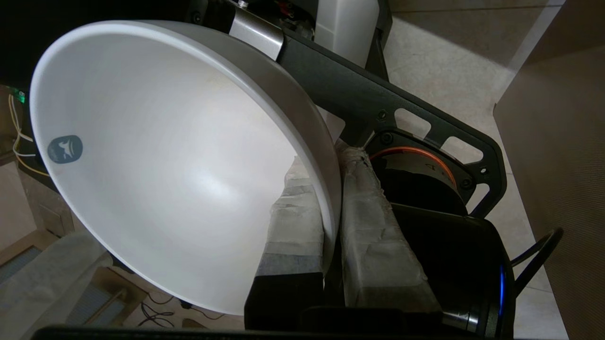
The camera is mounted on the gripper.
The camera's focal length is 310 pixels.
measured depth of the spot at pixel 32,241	149 centimetres
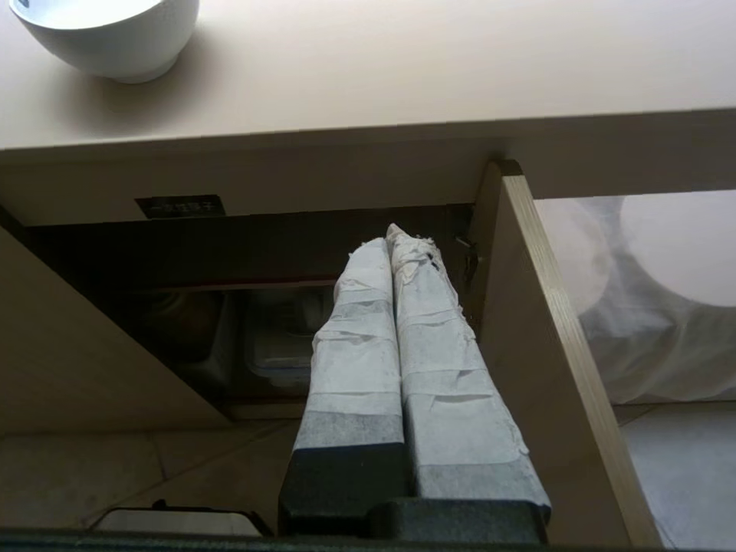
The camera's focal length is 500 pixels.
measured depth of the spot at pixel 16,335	54 centimetres
